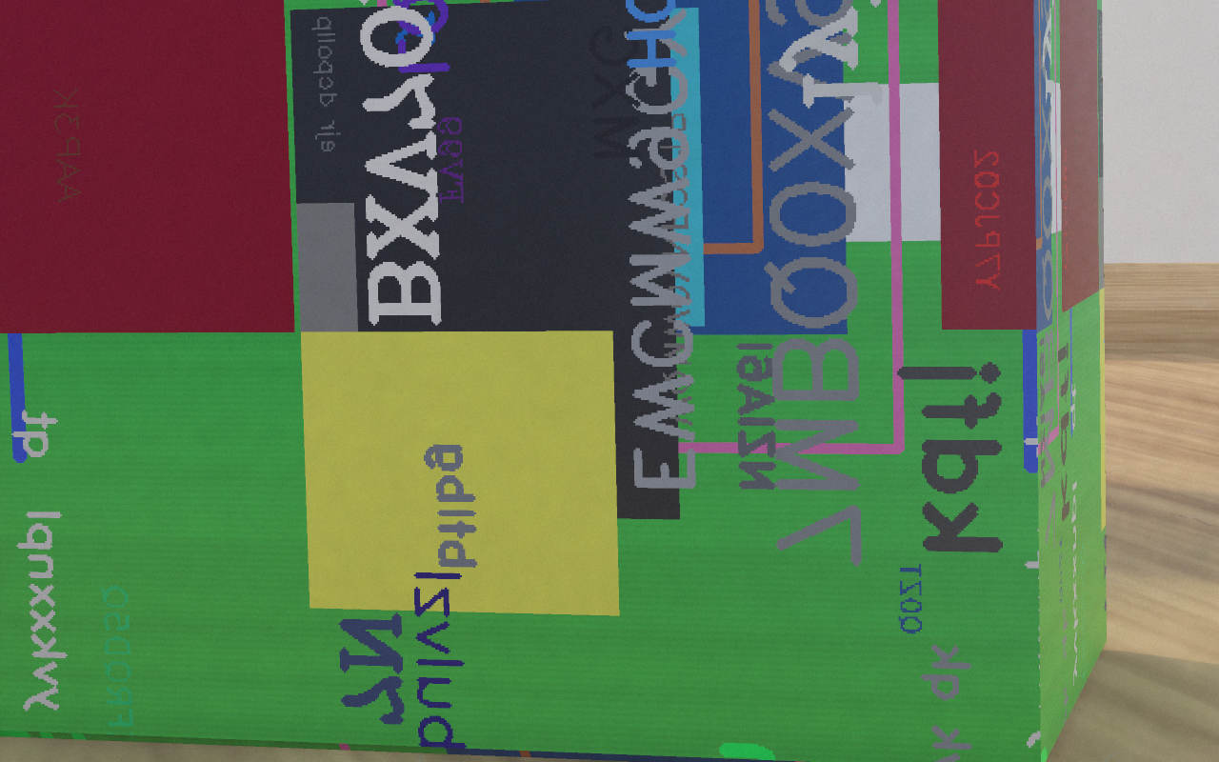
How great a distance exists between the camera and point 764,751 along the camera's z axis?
0.796ft

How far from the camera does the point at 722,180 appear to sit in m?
0.239

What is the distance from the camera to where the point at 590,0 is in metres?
0.241

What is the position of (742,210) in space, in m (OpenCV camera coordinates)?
(0.012, -0.015, 0.239)

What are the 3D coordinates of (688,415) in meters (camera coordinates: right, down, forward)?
(0.007, 0.003, 0.242)

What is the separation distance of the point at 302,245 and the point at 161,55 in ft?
0.072

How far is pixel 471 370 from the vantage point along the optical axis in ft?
0.809

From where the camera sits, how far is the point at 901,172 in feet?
0.770

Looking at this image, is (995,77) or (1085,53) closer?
(995,77)

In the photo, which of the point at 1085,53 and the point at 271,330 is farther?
the point at 1085,53

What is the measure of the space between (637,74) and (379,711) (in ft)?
0.207

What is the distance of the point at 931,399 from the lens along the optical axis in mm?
236

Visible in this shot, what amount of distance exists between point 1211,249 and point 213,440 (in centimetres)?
303.9

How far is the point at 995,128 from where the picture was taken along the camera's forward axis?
232 mm

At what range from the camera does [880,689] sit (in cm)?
23.9

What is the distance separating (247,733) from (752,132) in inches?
2.90

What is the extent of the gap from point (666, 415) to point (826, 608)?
2.2 centimetres

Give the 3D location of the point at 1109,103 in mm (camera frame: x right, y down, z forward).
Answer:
(576, -320, 3152)

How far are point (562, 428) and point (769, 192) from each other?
28 millimetres

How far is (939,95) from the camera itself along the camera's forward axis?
0.765 feet
